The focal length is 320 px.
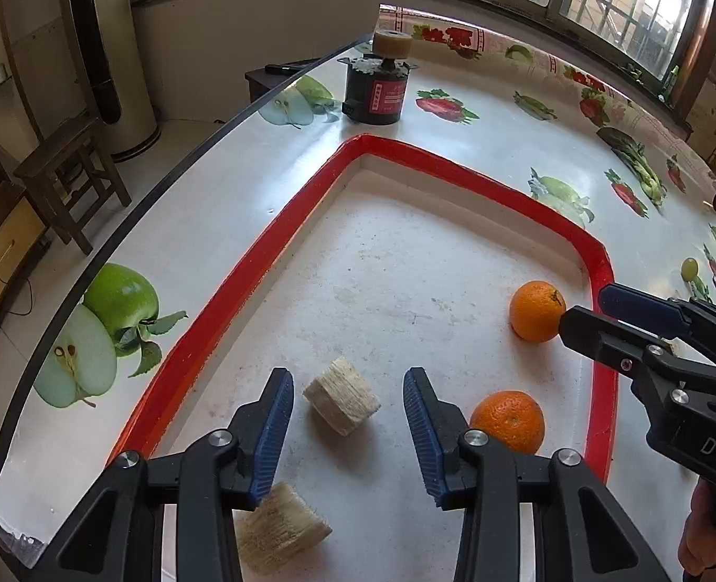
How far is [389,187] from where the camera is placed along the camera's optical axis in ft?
0.738

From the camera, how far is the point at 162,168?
1.333 meters

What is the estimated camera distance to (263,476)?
0.073 meters

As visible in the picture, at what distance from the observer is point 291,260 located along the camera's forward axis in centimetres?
18.2

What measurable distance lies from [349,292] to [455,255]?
0.242ft

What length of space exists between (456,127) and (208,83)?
1660 mm

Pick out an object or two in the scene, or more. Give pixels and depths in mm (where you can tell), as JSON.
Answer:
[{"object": "orange", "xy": [537, 311], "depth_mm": 152}, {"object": "wooden stool", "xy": [61, 148]}, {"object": "red label", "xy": [380, 96], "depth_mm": 253}]

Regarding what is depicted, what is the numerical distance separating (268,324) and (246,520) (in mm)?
96

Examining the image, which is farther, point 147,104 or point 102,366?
point 147,104

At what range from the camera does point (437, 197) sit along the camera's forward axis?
8.93 inches

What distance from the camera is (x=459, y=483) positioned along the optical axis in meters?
0.067

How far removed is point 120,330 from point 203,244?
0.072 meters

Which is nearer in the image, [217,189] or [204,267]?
[204,267]

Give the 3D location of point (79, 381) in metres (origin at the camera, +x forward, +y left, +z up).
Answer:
(0.117, 0.144, -0.047)

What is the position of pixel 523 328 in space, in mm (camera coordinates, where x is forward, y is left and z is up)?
(159, -90, -20)

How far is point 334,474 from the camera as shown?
125 millimetres

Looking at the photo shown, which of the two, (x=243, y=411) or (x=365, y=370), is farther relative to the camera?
(x=365, y=370)

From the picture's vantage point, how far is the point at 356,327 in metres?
0.164
